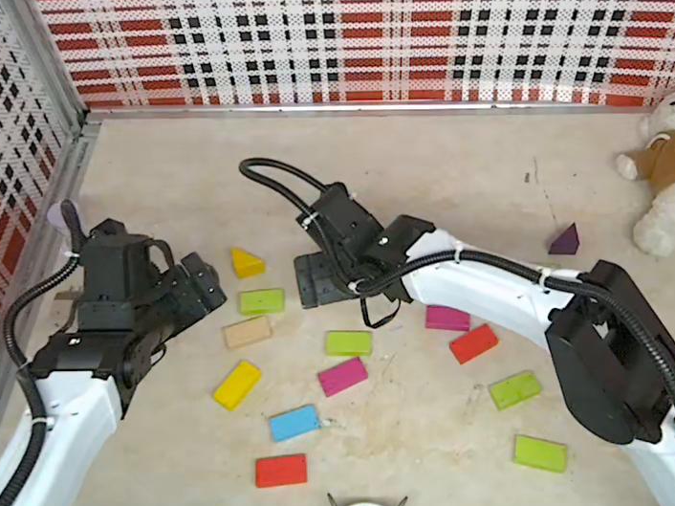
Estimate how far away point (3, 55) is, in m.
1.07
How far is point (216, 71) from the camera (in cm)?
123.6
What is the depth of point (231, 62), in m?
1.23
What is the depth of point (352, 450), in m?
0.86
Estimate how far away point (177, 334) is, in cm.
76.7
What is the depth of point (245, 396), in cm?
90.3
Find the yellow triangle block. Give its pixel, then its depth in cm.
(245, 265), 102.4 cm
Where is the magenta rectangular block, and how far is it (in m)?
(336, 380), 0.919 m
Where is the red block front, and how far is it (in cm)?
(279, 471), 84.8 cm
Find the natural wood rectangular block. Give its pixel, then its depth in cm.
(251, 330), 96.6 cm
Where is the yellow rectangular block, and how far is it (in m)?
(244, 378), 0.916 m
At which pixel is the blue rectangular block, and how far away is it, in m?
(301, 420), 0.884 m
